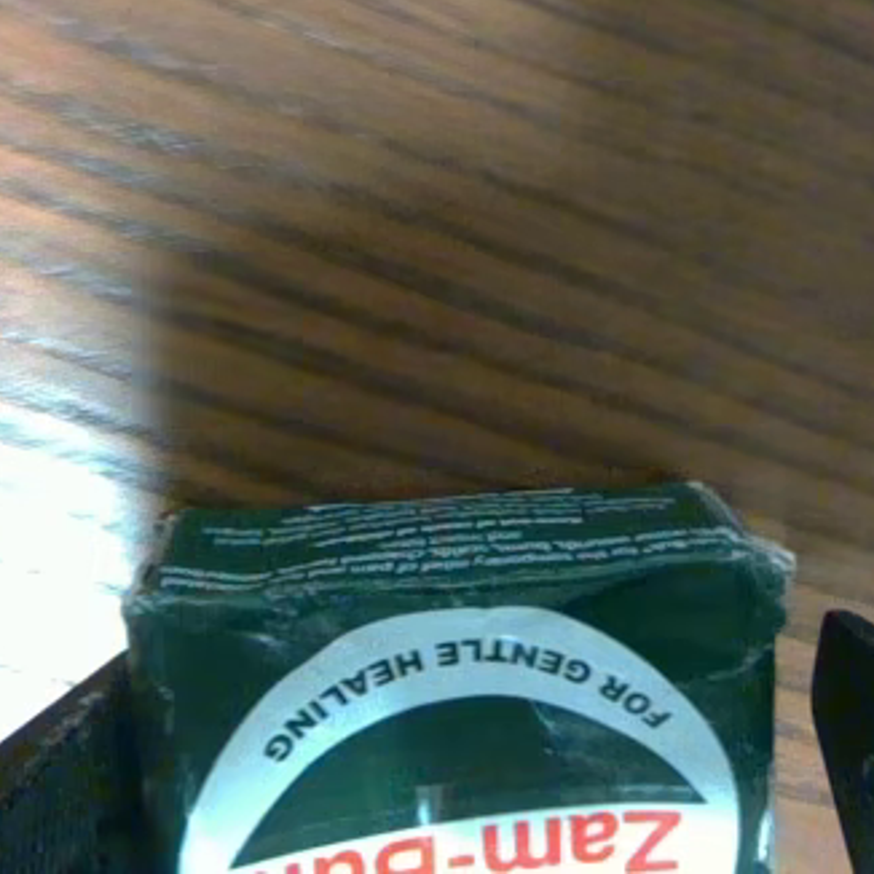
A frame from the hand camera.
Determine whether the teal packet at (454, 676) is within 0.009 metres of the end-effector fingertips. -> Nope.
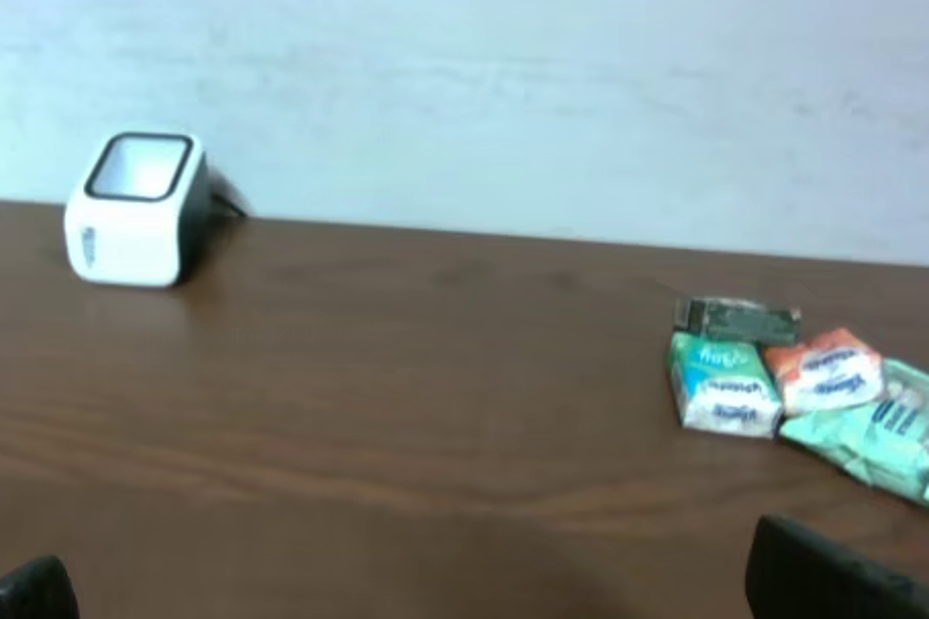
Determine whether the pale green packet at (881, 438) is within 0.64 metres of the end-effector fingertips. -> Yep.
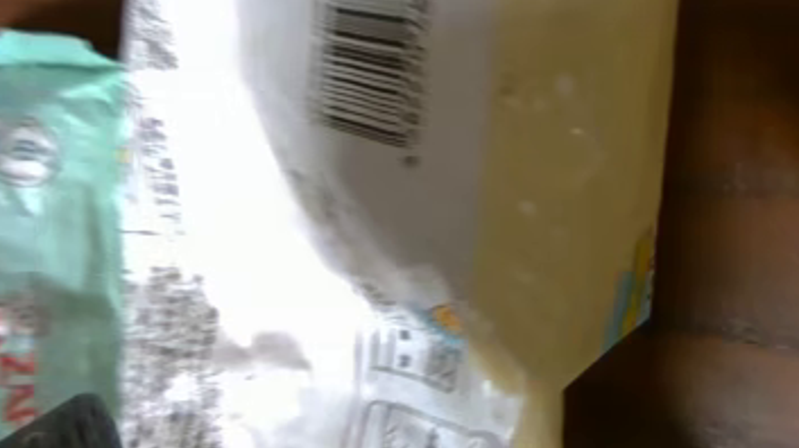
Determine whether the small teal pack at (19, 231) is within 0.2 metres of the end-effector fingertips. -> Yep.
